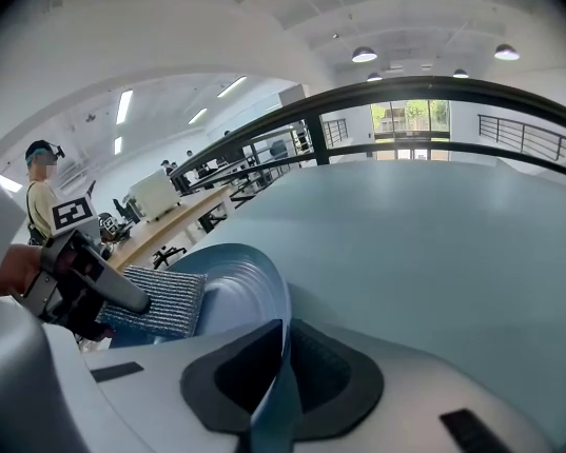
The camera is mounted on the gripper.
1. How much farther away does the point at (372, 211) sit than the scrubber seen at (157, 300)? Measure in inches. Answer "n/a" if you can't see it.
3.8 inches
